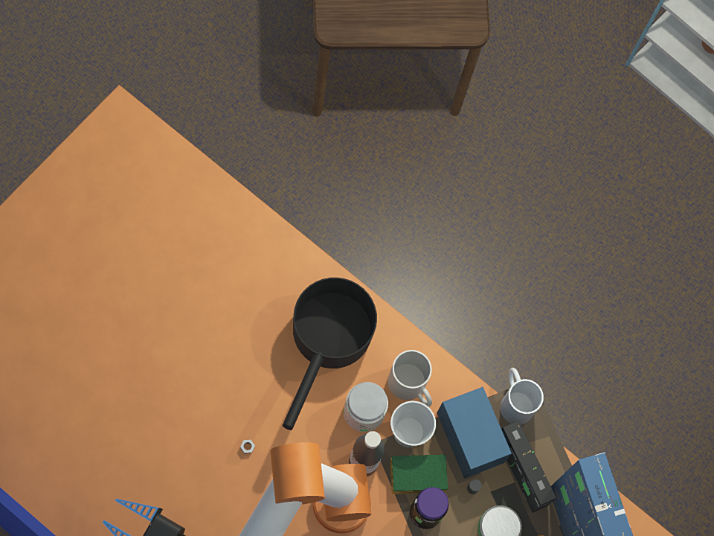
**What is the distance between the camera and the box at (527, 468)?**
322 centimetres

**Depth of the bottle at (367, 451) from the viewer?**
312 centimetres

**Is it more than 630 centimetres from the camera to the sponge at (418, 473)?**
no

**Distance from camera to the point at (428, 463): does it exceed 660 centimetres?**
no

